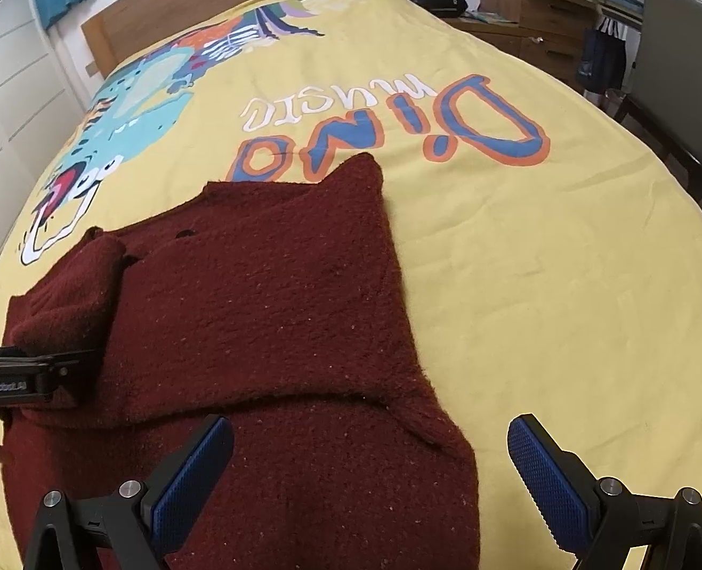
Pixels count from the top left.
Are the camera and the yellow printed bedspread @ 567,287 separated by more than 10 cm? Yep
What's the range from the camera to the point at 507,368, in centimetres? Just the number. 17.6
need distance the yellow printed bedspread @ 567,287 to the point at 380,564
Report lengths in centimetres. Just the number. 21.4
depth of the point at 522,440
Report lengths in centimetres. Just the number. 8.9
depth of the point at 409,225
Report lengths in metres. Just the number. 0.247
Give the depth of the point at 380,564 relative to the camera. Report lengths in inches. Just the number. 4.8
